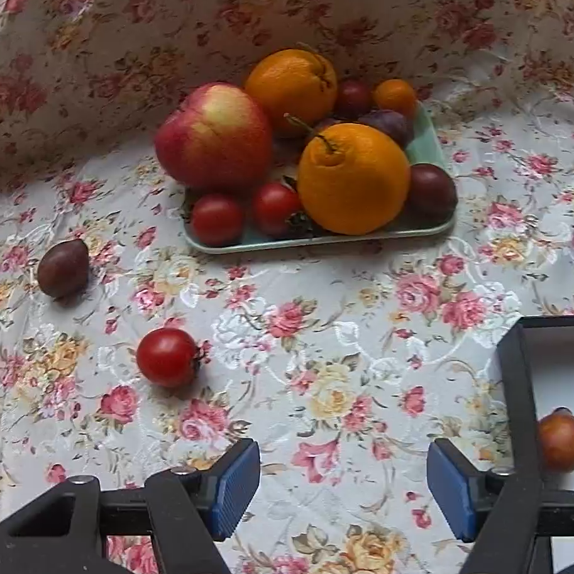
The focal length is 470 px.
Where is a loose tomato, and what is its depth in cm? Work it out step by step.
Position in the image: (167, 358)
Edge pixels: (157, 386), (178, 328)
Size in the image = sqrt((178 - 157)^2 + (386 - 328)^2) = 62 px
Physical size: about 3.3 cm
Distance from the camera = focal length * physical size / size in the image = 470 * 3.3 / 62 = 25.0 cm
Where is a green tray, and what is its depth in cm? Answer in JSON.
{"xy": [430, 137], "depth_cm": 33.0}
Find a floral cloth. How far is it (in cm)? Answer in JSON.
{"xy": [342, 339], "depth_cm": 27.1}
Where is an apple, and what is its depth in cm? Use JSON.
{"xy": [213, 137], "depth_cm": 24.8}
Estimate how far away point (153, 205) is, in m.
0.304
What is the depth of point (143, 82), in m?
0.300
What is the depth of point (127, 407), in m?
0.249
